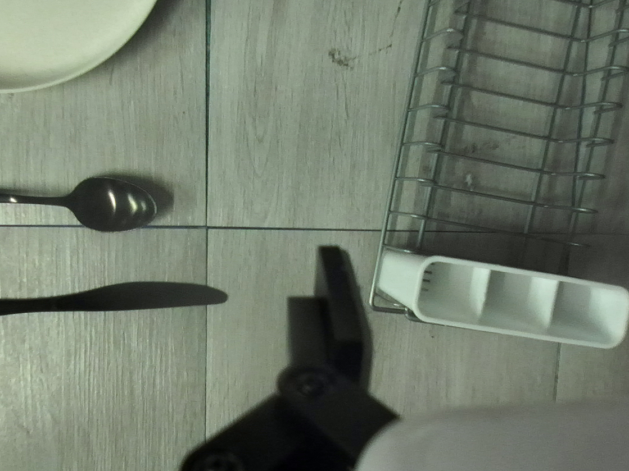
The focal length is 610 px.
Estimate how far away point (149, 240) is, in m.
0.465
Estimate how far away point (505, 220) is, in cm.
49.9
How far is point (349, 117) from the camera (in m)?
0.473
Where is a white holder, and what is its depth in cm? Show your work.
Location: (464, 294)
Opposite edges: (498, 332), (508, 267)
Size in the image = √((508 - 498)² + (332 - 267)²) = 66 px
True size ≈ 4.6 cm
Distance from the camera = focal length · true size / size in the image = 610 · 4.6 / 66 = 42.5 cm
